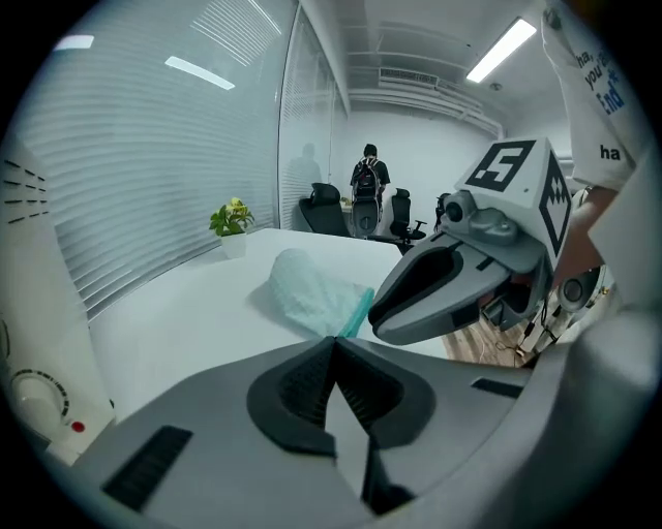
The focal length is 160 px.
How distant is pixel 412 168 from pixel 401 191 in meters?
0.480

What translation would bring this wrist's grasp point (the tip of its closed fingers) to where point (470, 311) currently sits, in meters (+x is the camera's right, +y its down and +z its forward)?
(0.075, -0.023, -0.037)

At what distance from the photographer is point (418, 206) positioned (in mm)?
2527

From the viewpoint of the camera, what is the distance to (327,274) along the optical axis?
0.333 metres

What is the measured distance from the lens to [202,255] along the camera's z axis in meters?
0.366

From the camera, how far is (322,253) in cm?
45.7

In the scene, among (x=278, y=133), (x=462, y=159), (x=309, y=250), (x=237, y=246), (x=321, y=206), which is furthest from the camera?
(x=462, y=159)

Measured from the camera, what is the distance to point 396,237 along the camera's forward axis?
2644mm

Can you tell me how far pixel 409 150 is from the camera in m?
2.204

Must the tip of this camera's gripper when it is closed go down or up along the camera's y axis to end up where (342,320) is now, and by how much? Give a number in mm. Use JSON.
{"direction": "down", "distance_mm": 28}

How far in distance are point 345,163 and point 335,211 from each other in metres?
1.813

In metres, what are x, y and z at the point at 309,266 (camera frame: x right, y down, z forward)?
(-0.046, 0.008, 0.310)

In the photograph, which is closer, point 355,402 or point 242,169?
point 355,402

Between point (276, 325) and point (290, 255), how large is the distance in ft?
0.394

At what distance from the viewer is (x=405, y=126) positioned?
2046 mm

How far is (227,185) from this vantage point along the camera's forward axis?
1.429 feet

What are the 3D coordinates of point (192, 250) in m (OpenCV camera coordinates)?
(-0.402, -0.033, 0.357)

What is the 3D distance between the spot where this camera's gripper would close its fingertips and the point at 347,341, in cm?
1.0

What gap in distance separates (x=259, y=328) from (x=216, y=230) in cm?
28.3

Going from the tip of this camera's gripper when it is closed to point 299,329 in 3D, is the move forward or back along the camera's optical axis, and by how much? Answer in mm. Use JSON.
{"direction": "forward", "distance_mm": 94}

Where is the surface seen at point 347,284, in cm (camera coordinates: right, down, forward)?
(2.9, 4.5, 30.7)

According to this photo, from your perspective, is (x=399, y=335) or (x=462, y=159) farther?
(x=462, y=159)

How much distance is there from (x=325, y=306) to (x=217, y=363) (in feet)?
0.550

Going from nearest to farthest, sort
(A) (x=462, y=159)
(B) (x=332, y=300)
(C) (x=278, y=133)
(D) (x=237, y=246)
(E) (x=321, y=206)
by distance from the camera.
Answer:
(B) (x=332, y=300), (D) (x=237, y=246), (C) (x=278, y=133), (E) (x=321, y=206), (A) (x=462, y=159)

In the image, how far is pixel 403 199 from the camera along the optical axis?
2438mm

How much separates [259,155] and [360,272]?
2.079 feet
